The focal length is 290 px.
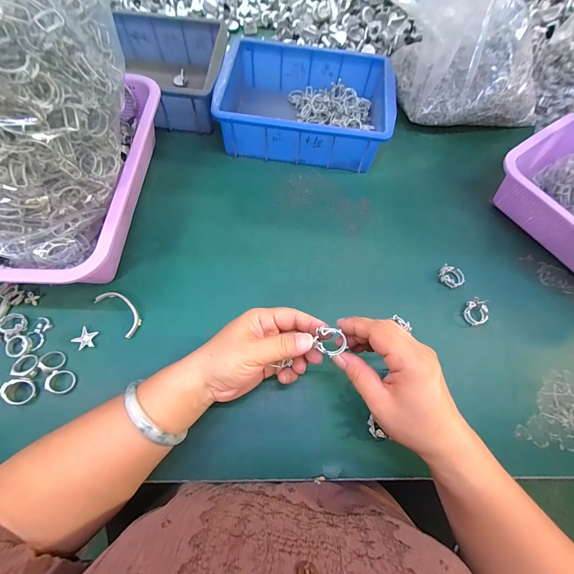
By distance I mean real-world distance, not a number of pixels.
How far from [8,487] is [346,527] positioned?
0.807ft

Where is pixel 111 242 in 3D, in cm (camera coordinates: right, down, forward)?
(-17.2, -4.4, 28.6)

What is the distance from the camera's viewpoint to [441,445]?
0.206m

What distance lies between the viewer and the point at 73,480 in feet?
0.705

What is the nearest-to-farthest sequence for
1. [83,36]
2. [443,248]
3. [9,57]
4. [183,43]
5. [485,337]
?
[9,57] → [83,36] → [485,337] → [443,248] → [183,43]

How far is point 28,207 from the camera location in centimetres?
25.4

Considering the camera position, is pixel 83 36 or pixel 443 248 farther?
pixel 443 248

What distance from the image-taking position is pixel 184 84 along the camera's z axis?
487mm

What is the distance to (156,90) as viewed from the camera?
1.226 feet

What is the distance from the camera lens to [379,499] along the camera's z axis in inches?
12.10

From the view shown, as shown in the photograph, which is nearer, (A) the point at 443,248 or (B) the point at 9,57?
(B) the point at 9,57

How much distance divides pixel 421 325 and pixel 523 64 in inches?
16.53

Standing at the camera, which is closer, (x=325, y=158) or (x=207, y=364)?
(x=207, y=364)

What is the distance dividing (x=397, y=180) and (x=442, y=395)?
1.092 ft

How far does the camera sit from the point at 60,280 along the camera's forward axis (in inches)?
10.69

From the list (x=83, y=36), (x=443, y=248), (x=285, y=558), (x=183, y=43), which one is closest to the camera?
(x=285, y=558)

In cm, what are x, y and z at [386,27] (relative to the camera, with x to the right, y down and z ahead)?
(17.2, -45.0, 50.6)

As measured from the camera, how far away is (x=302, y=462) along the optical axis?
289 millimetres

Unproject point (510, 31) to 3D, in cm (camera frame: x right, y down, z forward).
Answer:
(32.3, -37.0, 42.2)

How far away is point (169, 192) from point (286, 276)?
21.0 cm

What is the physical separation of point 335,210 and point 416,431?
29.5cm

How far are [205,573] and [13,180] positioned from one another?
0.303 metres

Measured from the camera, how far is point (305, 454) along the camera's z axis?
29.2 cm
